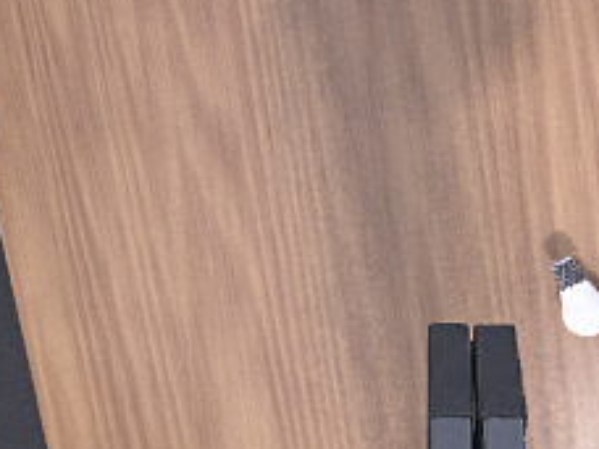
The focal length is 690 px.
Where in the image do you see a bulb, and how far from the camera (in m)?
[579, 298], 0.260 m

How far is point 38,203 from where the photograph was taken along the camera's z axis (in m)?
0.36

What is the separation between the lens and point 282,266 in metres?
0.32

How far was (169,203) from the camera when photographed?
0.34 meters

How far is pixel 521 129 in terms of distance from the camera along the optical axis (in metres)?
0.28
